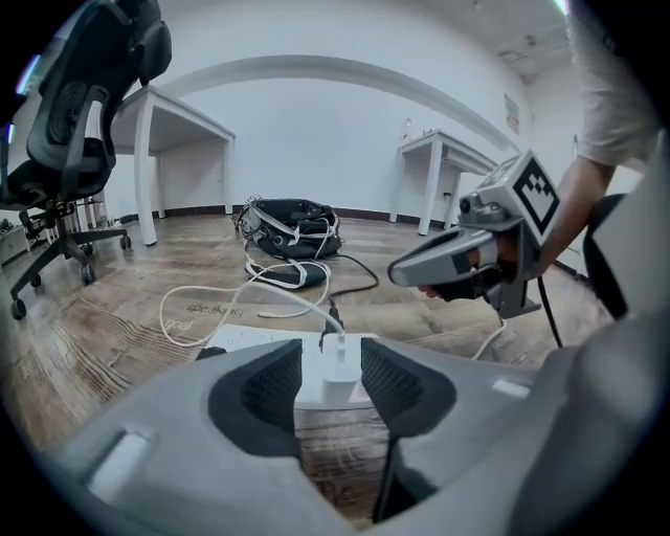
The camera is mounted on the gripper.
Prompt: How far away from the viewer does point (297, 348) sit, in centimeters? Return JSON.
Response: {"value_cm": 10.4}

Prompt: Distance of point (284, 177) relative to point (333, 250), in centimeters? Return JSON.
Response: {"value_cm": 119.9}

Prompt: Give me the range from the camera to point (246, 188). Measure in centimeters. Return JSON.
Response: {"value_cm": 131.4}

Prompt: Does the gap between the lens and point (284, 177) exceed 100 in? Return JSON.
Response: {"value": false}

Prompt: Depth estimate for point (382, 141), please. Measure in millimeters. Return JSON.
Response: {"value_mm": 1262}

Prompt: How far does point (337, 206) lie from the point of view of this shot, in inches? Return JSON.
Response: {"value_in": 59.0}

